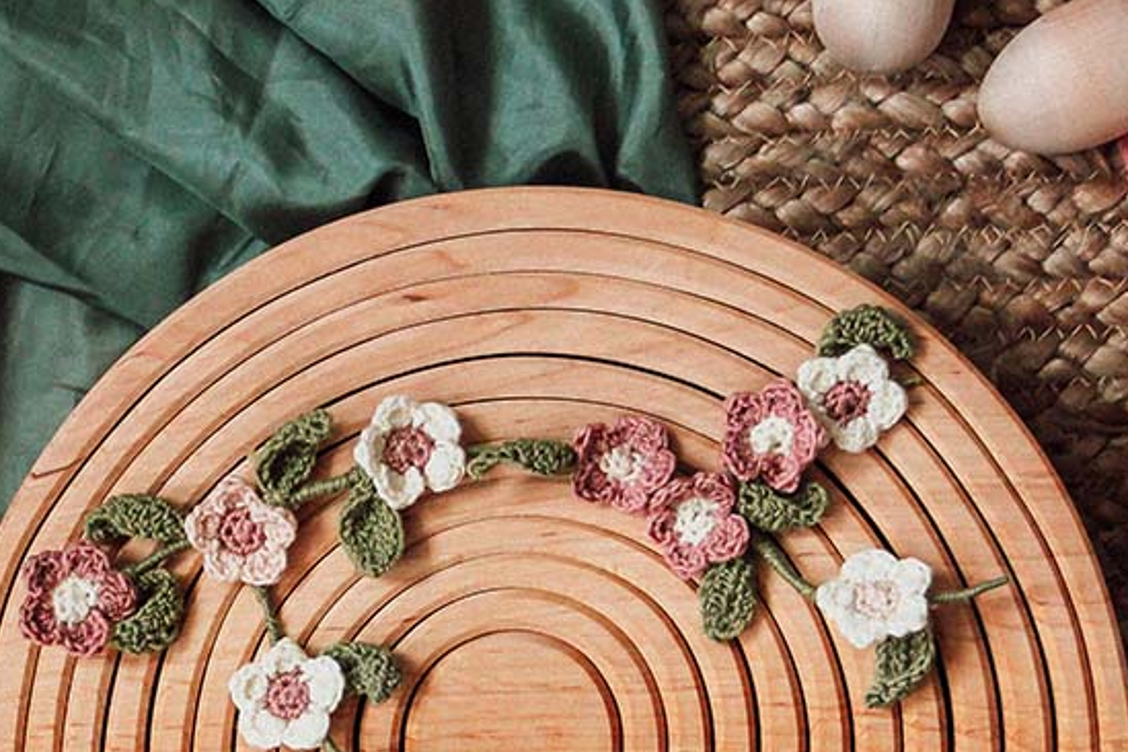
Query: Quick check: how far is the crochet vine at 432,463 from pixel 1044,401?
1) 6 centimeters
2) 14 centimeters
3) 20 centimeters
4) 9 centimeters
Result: 3
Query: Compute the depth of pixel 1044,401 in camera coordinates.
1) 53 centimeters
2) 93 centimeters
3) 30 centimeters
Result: 2
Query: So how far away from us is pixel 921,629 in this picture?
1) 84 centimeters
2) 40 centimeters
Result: 1
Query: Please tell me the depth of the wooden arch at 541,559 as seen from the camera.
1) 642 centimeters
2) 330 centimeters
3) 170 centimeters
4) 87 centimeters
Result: 4
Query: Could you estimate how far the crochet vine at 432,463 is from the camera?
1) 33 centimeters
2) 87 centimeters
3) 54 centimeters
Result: 2
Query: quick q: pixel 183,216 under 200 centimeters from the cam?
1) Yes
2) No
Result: 1
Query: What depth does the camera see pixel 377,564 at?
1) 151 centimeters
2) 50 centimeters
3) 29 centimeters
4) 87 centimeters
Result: 4
